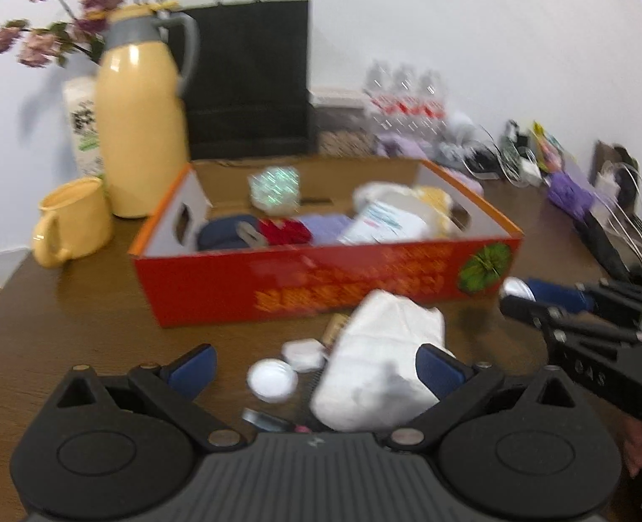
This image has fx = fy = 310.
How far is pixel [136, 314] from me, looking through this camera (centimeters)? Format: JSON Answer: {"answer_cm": 24.8}
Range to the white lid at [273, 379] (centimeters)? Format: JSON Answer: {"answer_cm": 19.2}
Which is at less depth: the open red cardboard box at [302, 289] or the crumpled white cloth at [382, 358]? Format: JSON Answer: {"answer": "crumpled white cloth"}
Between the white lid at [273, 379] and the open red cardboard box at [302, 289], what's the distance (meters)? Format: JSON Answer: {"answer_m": 0.072}
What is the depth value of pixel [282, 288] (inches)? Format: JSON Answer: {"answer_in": 9.1}
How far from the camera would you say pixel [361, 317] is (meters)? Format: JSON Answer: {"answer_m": 0.220}
